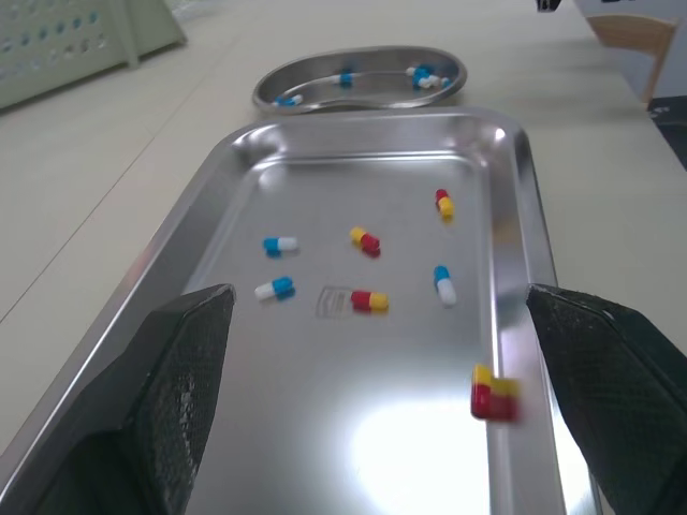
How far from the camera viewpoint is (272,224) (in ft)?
0.909

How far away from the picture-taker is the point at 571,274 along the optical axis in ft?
0.700

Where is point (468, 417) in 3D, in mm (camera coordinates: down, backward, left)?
(65, -172, -50)

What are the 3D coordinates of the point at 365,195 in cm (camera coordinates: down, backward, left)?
(-4.2, -28.3, -1.3)

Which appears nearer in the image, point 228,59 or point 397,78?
point 397,78

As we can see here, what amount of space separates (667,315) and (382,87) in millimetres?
285

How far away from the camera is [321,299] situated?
22.8 cm

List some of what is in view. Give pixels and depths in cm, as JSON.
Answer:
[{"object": "faint stamp", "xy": [333, 303], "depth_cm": 22.6}, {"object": "tray", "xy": [321, 440], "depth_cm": 17.6}]

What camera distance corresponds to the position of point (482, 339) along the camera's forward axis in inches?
7.68

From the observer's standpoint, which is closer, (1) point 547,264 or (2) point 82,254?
(1) point 547,264

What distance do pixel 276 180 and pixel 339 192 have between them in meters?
0.053

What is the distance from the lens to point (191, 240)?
254mm

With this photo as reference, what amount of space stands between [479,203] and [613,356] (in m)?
0.199

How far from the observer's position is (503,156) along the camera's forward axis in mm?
258

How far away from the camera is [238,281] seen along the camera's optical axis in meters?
0.248

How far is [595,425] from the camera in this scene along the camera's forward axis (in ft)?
0.244

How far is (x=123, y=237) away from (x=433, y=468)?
0.255 m

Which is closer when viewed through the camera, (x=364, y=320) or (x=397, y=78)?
(x=364, y=320)
